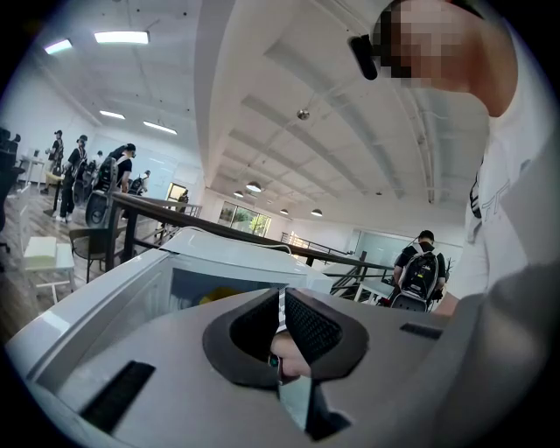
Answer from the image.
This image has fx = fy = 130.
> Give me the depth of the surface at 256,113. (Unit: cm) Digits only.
278.4
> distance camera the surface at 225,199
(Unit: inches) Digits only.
231.9
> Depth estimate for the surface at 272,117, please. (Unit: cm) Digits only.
276.8
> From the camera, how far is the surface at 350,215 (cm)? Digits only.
554.3
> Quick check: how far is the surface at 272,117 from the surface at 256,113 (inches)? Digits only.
17.9
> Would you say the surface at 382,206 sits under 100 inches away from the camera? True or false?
false
